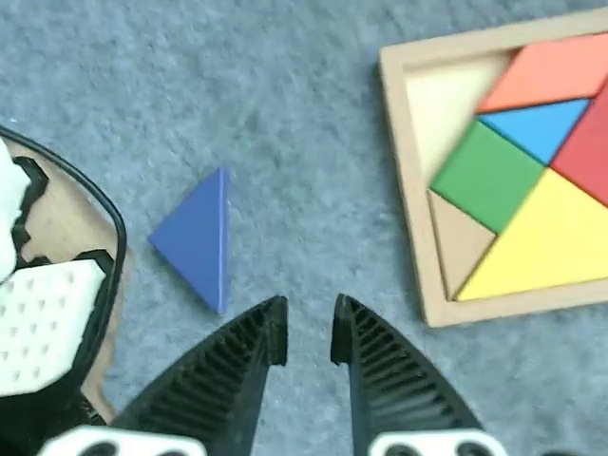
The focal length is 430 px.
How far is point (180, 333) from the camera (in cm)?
19.6
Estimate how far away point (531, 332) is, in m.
0.19
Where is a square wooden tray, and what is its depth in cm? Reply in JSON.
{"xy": [427, 70], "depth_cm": 18.8}
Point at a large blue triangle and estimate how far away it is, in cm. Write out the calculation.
Pixel: (188, 237)
Edge pixels: (149, 239), (226, 240)
Size in the image = sqrt((226 - 149)**2 + (240 - 239)**2) = 77 px
Actual size ~ 3.4 cm
Depth = focal length * actual size / size in the image = 430 * 3.4 / 77 = 19.0 cm
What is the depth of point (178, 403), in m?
0.08
